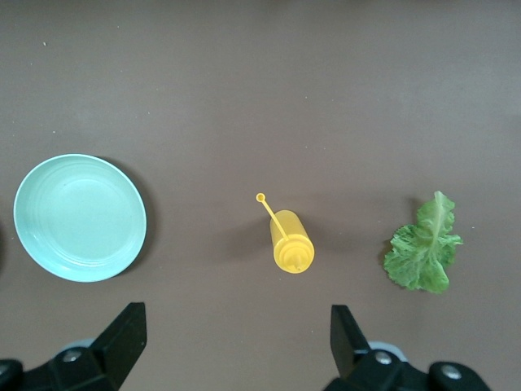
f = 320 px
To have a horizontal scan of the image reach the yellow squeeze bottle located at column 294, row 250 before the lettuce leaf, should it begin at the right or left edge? left
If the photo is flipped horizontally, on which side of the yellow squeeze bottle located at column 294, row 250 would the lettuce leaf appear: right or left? left
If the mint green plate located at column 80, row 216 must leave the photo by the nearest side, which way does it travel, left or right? left
